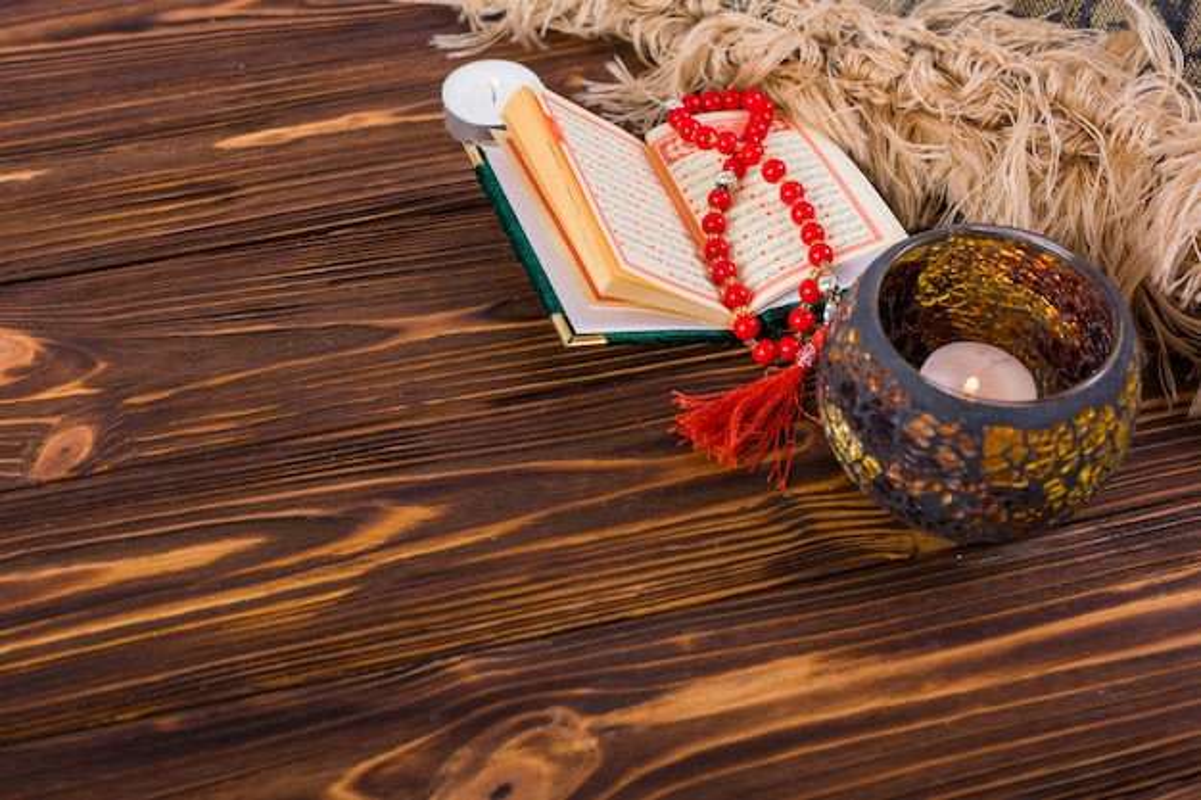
(1) open gripper how much for the book page at (770, 213) in cm? Digits only.
Solution: 7
(2) Would you mind estimating how wide the red bead tassel at (751, 417) is in cm? Digits only.
Solution: 4
(3) Can I get the width of the glass candle holder at (964, 428) in cm? Digits only.
Solution: 10
